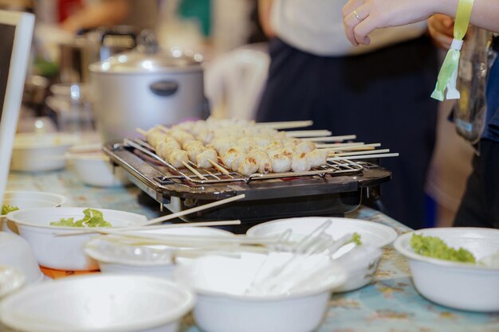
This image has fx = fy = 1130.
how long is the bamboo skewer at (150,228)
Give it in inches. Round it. roughly 8 inches
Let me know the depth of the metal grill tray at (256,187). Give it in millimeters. roughly 1445 millimeters
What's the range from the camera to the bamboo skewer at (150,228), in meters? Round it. roughly 1.32 meters
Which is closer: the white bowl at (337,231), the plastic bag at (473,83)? the white bowl
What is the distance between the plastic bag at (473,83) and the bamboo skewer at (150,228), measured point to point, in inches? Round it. roughly 28 inches
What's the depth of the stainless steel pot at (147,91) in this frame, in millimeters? roughly 2072 millimeters
